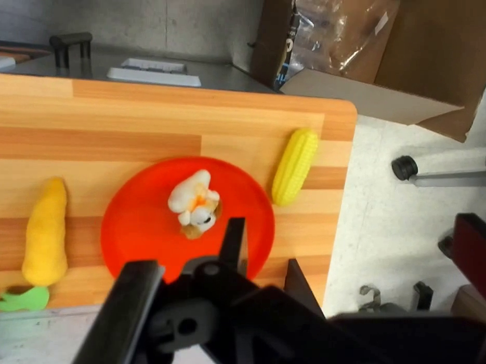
which one closer to camera, the cardboard box located at (415, 79) or the red plate located at (142, 237)?
a. the cardboard box
b. the red plate
Answer:
b
How much jaw opening does the white toy located at (193, 203) require?
a. 2 inches
b. 1 inch
Answer:
a
depth from camera for the white toy located at (193, 203)
a. 24 inches
b. 38 inches
c. 15 inches
Answer:
c
